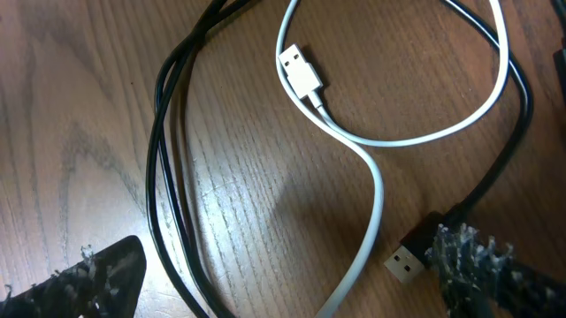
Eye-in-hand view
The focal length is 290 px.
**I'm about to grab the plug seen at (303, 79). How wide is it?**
1.4cm

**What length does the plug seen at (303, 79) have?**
2.8cm

